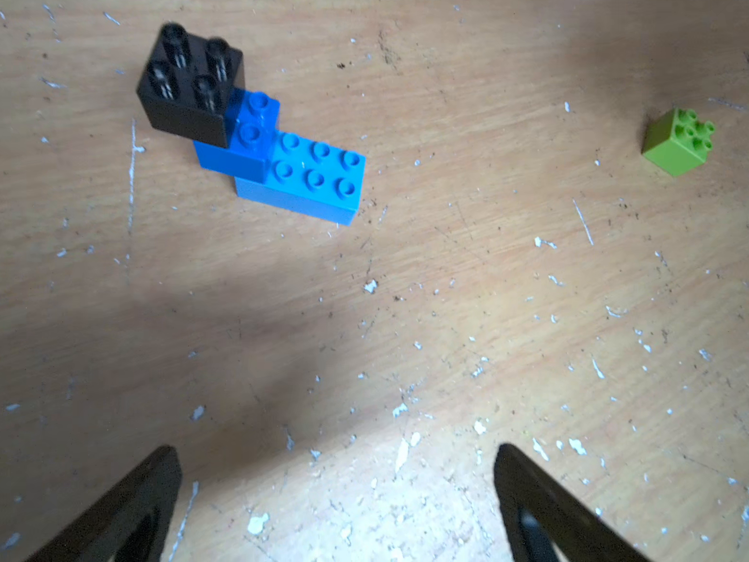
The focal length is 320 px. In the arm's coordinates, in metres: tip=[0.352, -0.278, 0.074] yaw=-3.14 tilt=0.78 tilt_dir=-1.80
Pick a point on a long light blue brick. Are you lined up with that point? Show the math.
Long light blue brick: at (316, 177)
Where the gripper would land if lowered vertically: (299, 429)
Error right in the picture ≈ 0.002 m
Error up in the picture ≈ 0.111 m
Picture right, in the arm's axes = (cos(yaw), sin(yaw)) = (cos(-3.14), sin(-3.14)) = (-1.000, -0.002)
Picture up, in the arm's axes = (-sin(yaw), cos(yaw)) = (0.002, -1.000)
Move = error right × picture right + error up × picture up = 0.002 × (-1.000, -0.002) + 0.111 × (0.002, -1.000) = (-0.002, -0.111) m
Goal = tip + move = (0.352, -0.278) + (-0.002, -0.111) = (0.350, -0.389) m
Length of the move = √((-0.002)² + (-0.111)²) = 0.111 m
Lined up (within 0.02 m)? 0.111 ≥ 0.02, so no
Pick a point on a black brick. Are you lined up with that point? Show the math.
Black brick: at (188, 85)
Where the gripper would land if lowered vertically: (299, 429)
Error right in the picture ≈ -0.053 m
Error up in the picture ≈ 0.119 m
Picture right, in the arm's axes = (cos(yaw), sin(yaw)) = (cos(-3.14), sin(-3.14)) = (-1.000, -0.002)
Picture up, in the arm's axes = (-sin(yaw), cos(yaw)) = (0.002, -1.000)
Move = error right × picture right + error up × picture up = -0.053 × (-1.000, -0.002) + 0.119 × (0.002, -1.000) = (0.053, -0.119) m
Goal = tip + move = (0.352, -0.278) + (0.053, -0.119) = (0.405, -0.397) m
Length of the move = √(0.053² + (-0.119)²) = 0.130 m
Lined up (within 0.02 m)? 0.130 ≥ 0.02, so no
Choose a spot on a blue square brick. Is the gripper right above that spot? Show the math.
Blue square brick: at (251, 135)
Where the gripper would land if lowered vertically: (299, 429)
Error right in the picture ≈ -0.030 m
Error up in the picture ≈ 0.114 m
Picture right, in the arm's axes = (cos(yaw), sin(yaw)) = (cos(-3.14), sin(-3.14)) = (-1.000, -0.002)
Picture up, in the arm's axes = (-sin(yaw), cos(yaw)) = (0.002, -1.000)
Move = error right × picture right + error up × picture up = -0.030 × (-1.000, -0.002) + 0.114 × (0.002, -1.000) = (0.030, -0.114) m
Goal = tip + move = (0.352, -0.278) + (0.030, -0.114) = (0.382, -0.392) m
Length of the move = √(0.030² + (-0.114)²) = 0.118 m
Lined up (within 0.02 m)? 0.118 ≥ 0.02, so no
